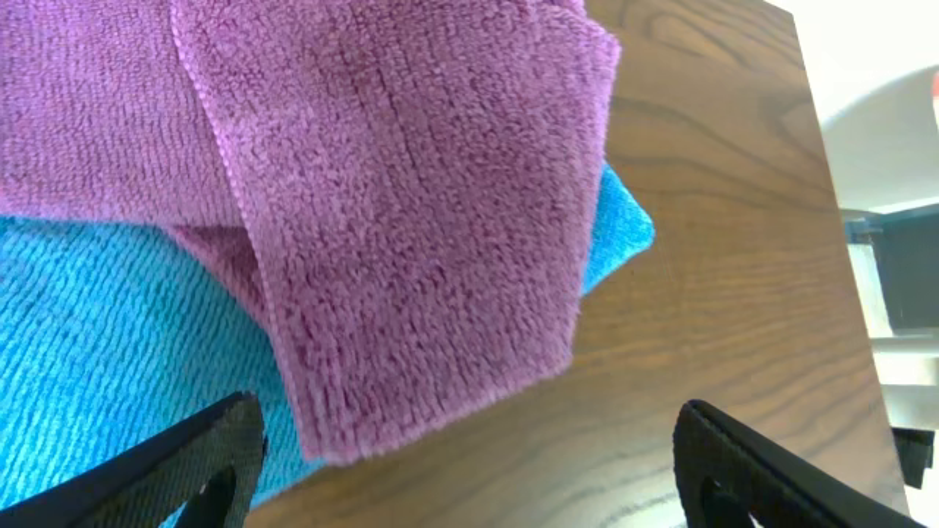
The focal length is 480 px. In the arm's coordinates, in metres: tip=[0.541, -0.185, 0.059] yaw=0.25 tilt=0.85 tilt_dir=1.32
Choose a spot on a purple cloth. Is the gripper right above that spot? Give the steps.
Purple cloth: at (354, 140)
Spot straight below the gripper: (413, 430)
Offset right in the image ≈ -0.022 m
Offset up in the image ≈ 0.071 m
Image right, in the arm's axes = (cos(yaw), sin(yaw)) = (cos(0.25), sin(0.25)) = (0.969, 0.247)
Image up, in the arm's axes = (-sin(yaw), cos(yaw)) = (-0.247, 0.969)
Move = offset right × image right + offset up × image up = -0.022 × (0.969, 0.247) + 0.071 × (-0.247, 0.969) = (-0.039, 0.063) m
Target = tip + move = (0.541, -0.185) + (-0.039, 0.063) = (0.502, -0.122) m
Distance to move = √((-0.039)² + 0.063²) = 0.074 m
Lined up (within 0.02 m)? 0.074 ≥ 0.02, so no
